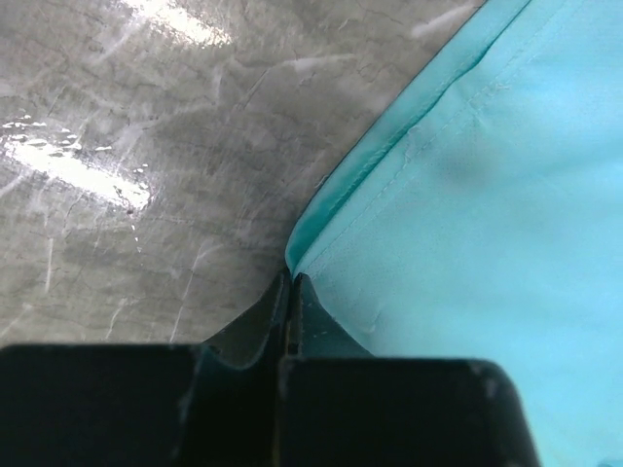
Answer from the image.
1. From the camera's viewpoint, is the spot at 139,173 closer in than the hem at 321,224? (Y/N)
Y.
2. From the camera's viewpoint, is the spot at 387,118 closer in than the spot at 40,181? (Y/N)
N.
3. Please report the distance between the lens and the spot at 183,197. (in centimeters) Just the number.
13.3
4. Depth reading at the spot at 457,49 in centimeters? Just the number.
13.8
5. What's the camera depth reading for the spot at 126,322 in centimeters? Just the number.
14.4
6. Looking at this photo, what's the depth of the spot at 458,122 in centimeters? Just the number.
14.7
